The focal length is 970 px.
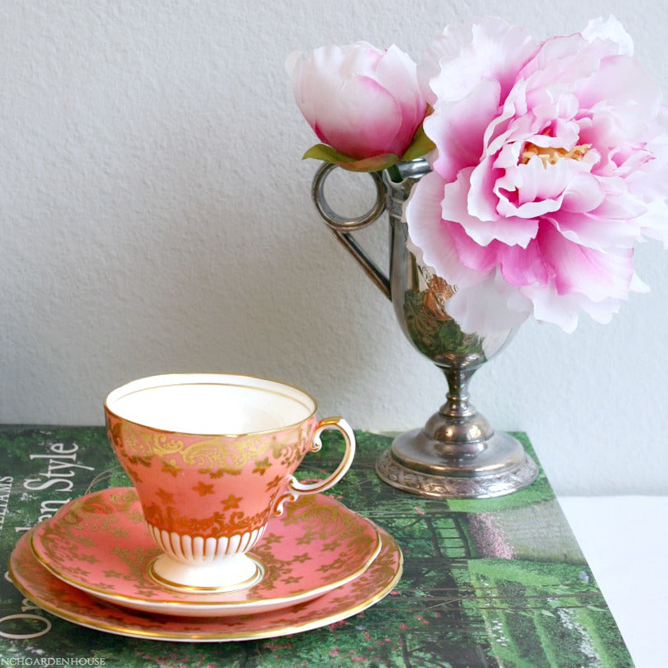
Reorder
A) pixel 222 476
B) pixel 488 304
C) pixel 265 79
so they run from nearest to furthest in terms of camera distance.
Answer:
1. pixel 222 476
2. pixel 488 304
3. pixel 265 79

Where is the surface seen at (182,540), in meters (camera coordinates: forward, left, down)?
(0.49, 0.08, 0.10)

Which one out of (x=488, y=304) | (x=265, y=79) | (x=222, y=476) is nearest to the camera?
(x=222, y=476)

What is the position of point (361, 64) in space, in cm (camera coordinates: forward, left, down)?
(58, -2, -16)

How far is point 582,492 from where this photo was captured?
2.74 feet

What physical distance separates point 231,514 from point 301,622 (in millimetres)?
67

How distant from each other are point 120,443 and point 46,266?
34 centimetres

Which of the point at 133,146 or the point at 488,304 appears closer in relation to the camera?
the point at 488,304

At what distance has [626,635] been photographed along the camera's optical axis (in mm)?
581

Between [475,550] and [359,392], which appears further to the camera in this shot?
[359,392]

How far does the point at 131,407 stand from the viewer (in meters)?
0.52

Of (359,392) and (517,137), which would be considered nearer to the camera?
(517,137)

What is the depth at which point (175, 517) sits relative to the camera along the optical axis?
48 cm

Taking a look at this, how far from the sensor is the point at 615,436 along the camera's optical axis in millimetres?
822

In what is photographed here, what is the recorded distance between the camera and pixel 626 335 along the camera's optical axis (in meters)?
0.80

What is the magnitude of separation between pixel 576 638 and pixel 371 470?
0.25 metres

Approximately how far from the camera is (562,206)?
0.53 metres

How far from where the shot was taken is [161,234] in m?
0.77

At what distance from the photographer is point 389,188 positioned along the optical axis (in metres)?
0.65

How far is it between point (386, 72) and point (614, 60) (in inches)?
5.2

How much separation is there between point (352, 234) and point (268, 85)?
0.13 meters

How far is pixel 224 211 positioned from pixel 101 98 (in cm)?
13

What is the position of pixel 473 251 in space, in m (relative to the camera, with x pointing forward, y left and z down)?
(0.54, -0.08, -0.05)
